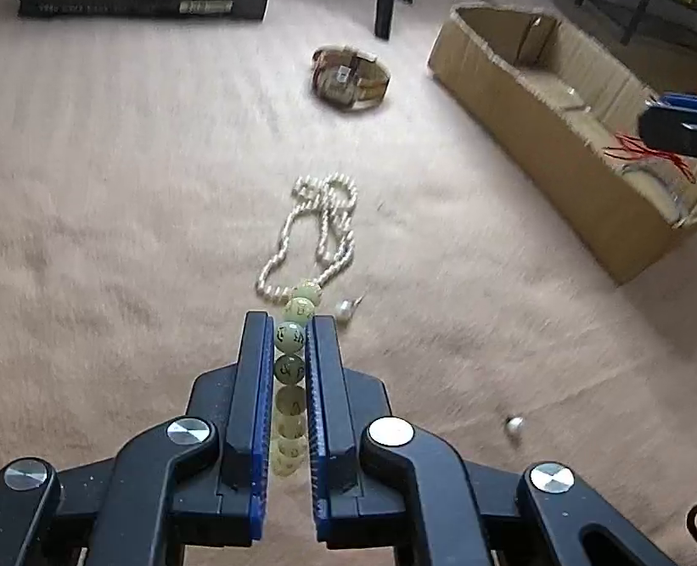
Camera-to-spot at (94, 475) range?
About 69 mm.
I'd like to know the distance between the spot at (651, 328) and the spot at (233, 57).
About 367 mm.
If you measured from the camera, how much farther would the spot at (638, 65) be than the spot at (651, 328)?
About 1230 mm.
